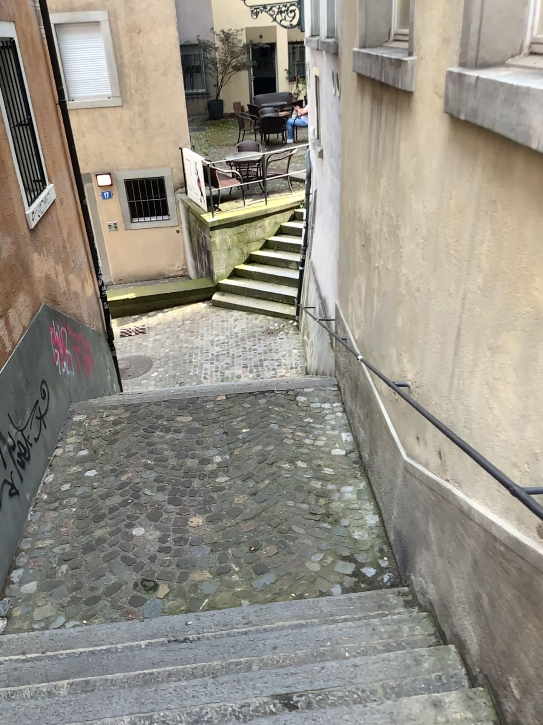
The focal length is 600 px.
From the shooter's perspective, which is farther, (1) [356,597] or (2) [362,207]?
(2) [362,207]

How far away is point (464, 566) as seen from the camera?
234 cm

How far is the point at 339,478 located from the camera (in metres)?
4.32

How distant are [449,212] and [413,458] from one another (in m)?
1.32

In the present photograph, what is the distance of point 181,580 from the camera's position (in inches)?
138

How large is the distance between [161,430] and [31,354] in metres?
1.18

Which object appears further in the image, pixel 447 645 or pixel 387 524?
pixel 387 524

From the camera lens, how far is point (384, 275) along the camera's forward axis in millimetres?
3408

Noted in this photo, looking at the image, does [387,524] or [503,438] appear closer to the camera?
[503,438]

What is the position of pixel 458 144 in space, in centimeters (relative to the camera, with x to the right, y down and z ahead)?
(67, -75, 214)

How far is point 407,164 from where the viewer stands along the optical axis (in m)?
2.81

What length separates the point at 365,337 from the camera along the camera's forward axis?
4039mm

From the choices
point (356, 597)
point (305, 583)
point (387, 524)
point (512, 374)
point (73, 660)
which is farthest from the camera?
point (387, 524)

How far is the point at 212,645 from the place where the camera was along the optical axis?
2.82 m

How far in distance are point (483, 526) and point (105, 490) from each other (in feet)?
9.62

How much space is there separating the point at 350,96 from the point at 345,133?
0.80 feet

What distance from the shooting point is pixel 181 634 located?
2955mm

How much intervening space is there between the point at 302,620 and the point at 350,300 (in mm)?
2238

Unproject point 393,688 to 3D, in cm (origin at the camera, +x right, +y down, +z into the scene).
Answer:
(48, 130, 235)

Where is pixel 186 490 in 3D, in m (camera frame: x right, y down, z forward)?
(-0.60, 0.96, 4.27)

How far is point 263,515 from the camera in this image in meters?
4.01

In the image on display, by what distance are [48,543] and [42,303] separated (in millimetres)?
2008

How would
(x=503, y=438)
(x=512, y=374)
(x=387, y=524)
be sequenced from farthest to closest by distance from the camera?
1. (x=387, y=524)
2. (x=503, y=438)
3. (x=512, y=374)
